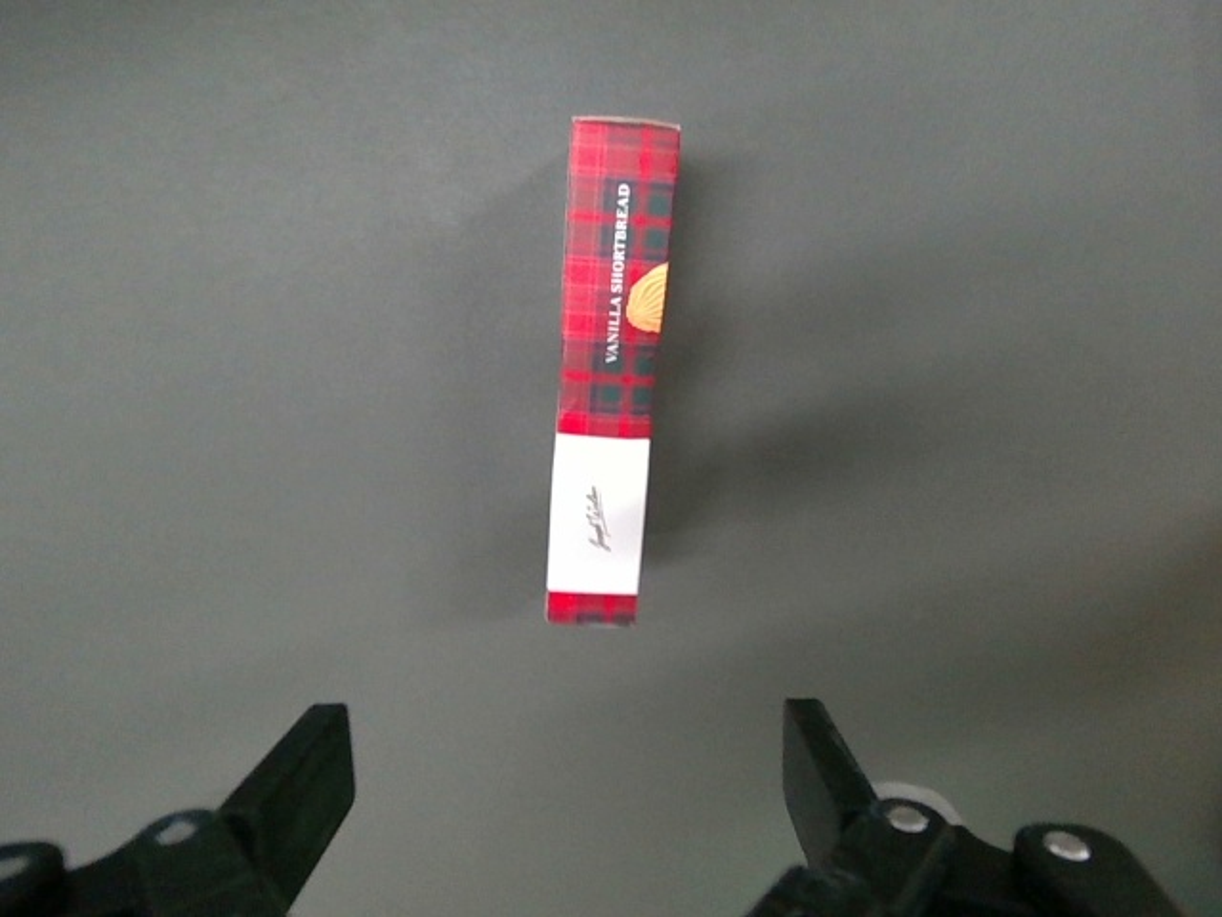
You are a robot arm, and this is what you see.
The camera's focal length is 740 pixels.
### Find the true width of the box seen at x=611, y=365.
3.9 cm.

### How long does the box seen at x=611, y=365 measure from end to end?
21.2 cm.

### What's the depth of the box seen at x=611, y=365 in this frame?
30.0 cm.

